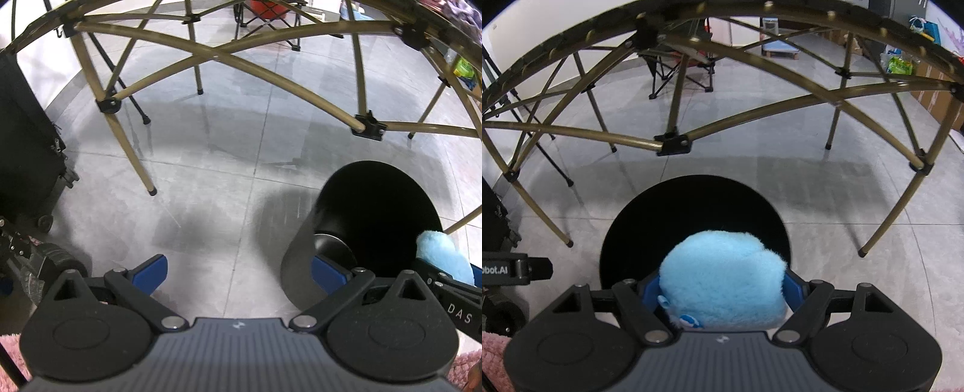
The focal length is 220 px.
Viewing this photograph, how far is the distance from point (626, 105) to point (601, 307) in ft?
4.162

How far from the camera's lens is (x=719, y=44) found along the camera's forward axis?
0.164 m

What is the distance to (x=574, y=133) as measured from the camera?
244 millimetres

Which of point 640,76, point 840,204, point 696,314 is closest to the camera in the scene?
point 696,314

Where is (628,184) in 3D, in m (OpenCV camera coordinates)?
(-0.312, -0.109, 0.681)

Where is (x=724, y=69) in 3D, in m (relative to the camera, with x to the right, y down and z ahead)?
(0.003, -0.987, 1.256)

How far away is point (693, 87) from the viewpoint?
1.092 m

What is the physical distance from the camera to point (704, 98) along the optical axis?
3.261 ft

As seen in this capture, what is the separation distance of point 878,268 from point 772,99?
34.13 inches

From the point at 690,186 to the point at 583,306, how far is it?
9.79 inches

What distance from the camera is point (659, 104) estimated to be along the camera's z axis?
999 millimetres

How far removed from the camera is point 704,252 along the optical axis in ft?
0.392

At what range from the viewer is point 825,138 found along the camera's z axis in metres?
0.771

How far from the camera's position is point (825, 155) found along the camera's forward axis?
71.5 cm

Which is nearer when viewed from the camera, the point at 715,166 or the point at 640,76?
the point at 715,166

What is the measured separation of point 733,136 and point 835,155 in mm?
382

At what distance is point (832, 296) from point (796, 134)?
0.819 m

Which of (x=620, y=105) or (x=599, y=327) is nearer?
(x=599, y=327)

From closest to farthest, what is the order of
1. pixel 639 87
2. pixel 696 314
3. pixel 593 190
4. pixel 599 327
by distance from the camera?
pixel 599 327
pixel 696 314
pixel 593 190
pixel 639 87

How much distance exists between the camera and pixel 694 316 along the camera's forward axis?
105 millimetres

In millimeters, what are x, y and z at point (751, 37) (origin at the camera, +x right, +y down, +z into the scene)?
(213, -1413, 1322)

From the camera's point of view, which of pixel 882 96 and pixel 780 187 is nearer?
pixel 780 187

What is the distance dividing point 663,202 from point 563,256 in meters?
0.478
